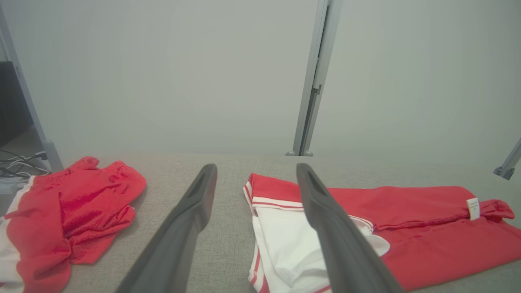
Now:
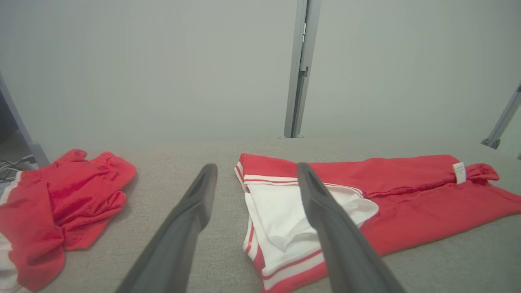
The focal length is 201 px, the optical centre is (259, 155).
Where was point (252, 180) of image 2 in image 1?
[260, 202]
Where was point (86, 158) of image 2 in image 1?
[98, 166]
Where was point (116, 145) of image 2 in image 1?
[127, 149]
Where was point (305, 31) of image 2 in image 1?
[319, 49]
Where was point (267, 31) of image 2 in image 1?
[283, 49]
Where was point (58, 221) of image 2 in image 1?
[67, 234]
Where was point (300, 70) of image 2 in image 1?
[313, 87]
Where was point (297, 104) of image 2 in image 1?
[308, 120]
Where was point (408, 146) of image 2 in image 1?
[420, 173]
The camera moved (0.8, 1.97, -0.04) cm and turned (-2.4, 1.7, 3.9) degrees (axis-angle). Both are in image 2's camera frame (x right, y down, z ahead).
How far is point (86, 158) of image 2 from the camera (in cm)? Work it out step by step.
In image 1: (98, 166)
Lens distortion: too large to triangulate
Depth by eye: about 39.8 cm
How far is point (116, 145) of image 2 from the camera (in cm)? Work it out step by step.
In image 1: (127, 149)
Lens distortion: small
Corrected for the turn = (127, 149) rotated by (2.4, -1.7, -3.9) degrees = (118, 150)
Shift in y = 150 - 145 = 5 px, too small to triangulate
Depth by eye: about 75.0 cm
